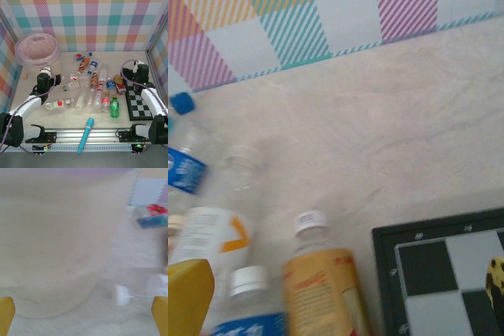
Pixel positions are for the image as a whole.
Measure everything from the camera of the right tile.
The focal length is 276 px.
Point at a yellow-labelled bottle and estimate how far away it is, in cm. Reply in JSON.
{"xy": [323, 279], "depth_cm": 20.3}
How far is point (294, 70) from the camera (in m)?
0.431
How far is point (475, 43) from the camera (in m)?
0.377
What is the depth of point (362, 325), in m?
0.193
